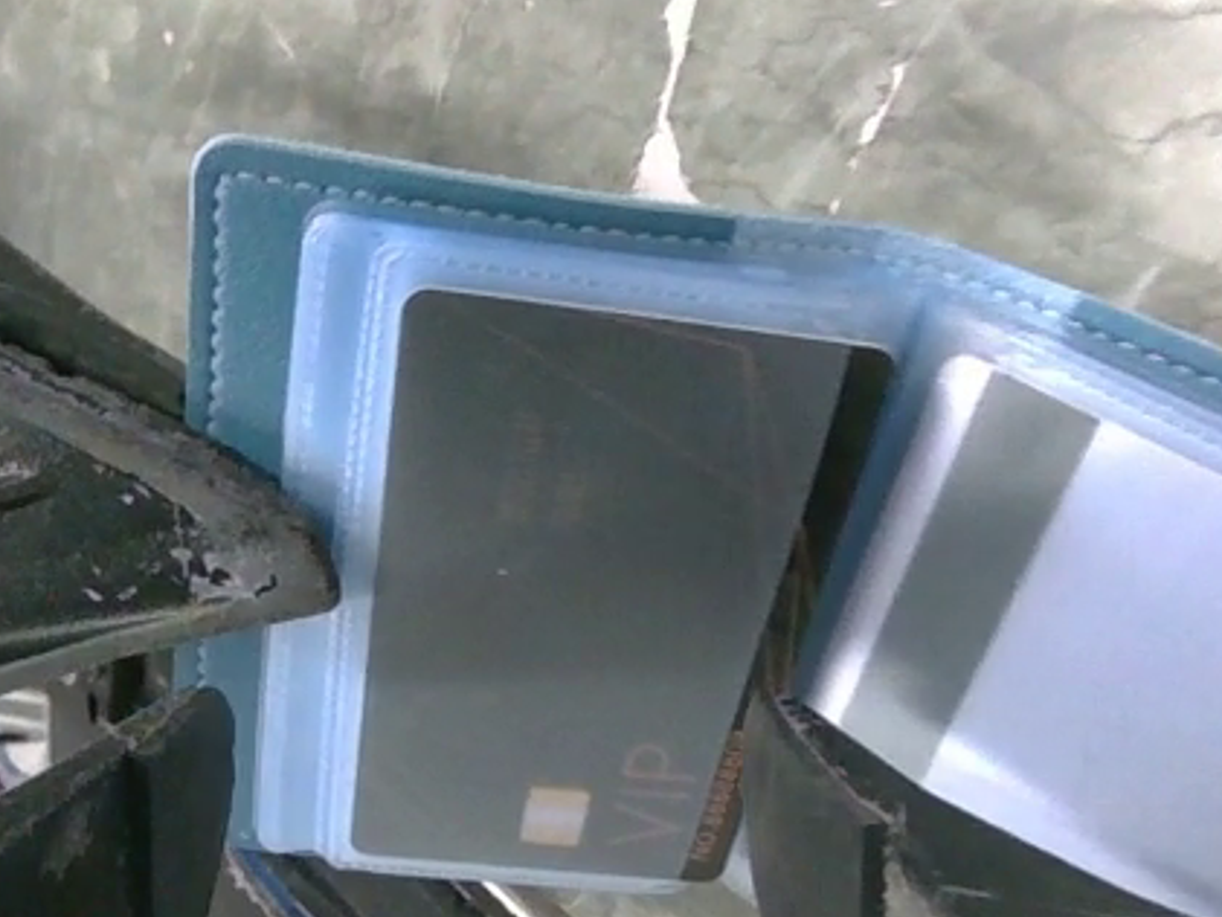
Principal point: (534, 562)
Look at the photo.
Operator: What would the coordinates of the grey credit card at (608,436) be in the camera's reference frame (x right, y down, z forward), in meters?
Robot: (0.008, -0.014, 0.141)
